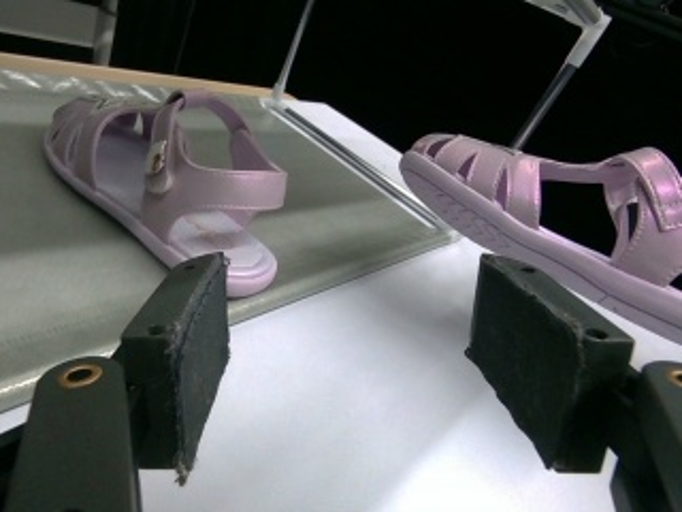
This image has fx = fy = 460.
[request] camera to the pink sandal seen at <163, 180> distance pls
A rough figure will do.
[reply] approx. 20 centimeters
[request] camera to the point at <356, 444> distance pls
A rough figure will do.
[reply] approx. 19 centimeters
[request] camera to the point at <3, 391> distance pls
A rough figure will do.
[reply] approx. 14 centimeters
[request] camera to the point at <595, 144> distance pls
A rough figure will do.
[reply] approx. 111 centimeters
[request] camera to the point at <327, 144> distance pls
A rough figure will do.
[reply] approx. 49 centimeters
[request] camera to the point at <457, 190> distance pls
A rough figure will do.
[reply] approx. 23 centimeters
